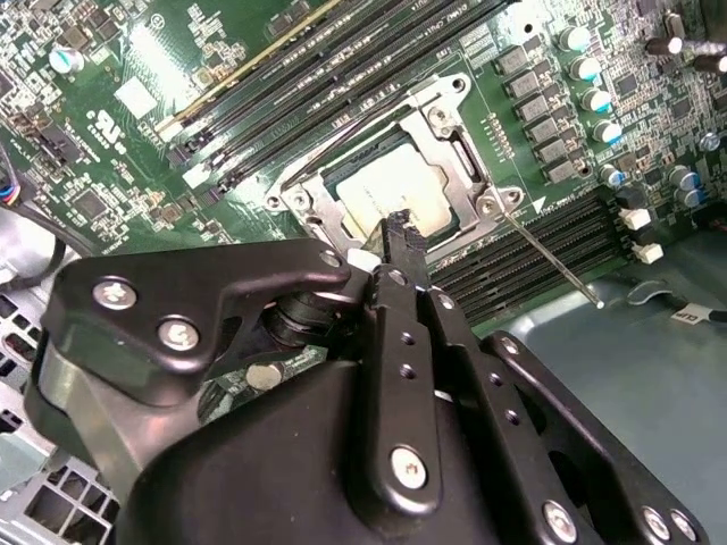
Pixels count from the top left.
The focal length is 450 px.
Which of the spot at pixel (600, 412) and the spot at pixel (509, 433) is at the front, depth-wise? -> I'd say the spot at pixel (509, 433).
Of the two, the spot at pixel (55, 494) and the spot at pixel (616, 420), which one is farther back? -> The spot at pixel (55, 494) is deeper.
Camera distance of the spot at pixel (100, 157)? Answer in centimetres. -> That's 19.7 cm.
From the viewpoint of this shot, is the spot at pixel (716, 236) under 10 cm away? True or false? -> False
What's the depth of the spot at pixel (244, 175) in this frame? Answer in centimetres. -> Its depth is about 19.7 cm.
